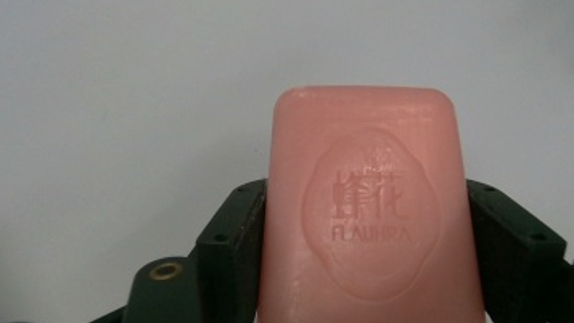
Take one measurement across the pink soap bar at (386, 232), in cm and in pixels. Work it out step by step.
Physical size ≈ 4.5 cm
Edge pixels: (266, 232), (470, 232)
Size in the image = 470 − 266 = 204 px
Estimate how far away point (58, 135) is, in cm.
17.1
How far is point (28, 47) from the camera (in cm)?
19.5
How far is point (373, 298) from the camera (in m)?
0.068
